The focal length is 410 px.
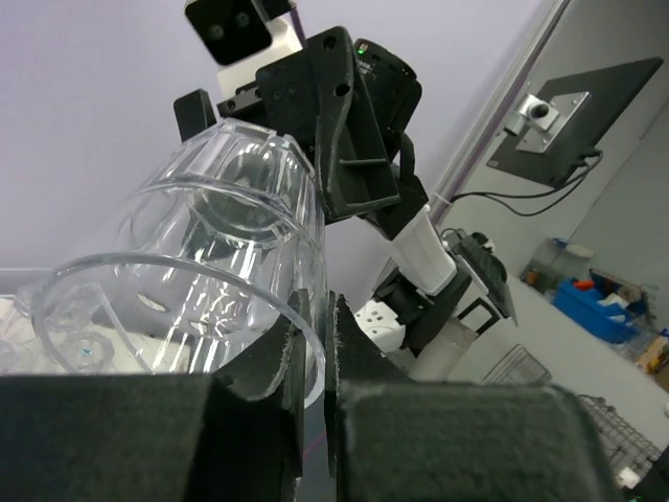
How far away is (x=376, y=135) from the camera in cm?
22.1

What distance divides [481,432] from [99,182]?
2.302 ft

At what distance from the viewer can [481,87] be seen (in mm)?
724

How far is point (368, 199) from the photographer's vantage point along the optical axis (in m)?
0.22

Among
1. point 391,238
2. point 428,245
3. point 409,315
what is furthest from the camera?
point 409,315

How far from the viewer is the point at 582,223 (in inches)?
106.10

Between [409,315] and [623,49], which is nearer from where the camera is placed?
[409,315]

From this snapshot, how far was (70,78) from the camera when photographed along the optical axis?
55.0 centimetres

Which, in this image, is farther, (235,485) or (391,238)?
(391,238)

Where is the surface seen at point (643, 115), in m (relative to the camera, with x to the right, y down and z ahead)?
(1.877, -0.861, 2.501)

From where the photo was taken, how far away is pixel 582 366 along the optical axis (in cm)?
209.3

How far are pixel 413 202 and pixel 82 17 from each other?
510mm

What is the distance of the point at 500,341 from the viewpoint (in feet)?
8.14

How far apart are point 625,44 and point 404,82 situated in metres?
2.82

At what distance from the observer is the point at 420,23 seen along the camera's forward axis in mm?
651

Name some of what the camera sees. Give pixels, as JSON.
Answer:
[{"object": "clear cup", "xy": [231, 241]}]

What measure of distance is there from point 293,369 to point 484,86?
0.77m

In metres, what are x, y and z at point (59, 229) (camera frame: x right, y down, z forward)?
(-0.434, -0.038, 0.621)
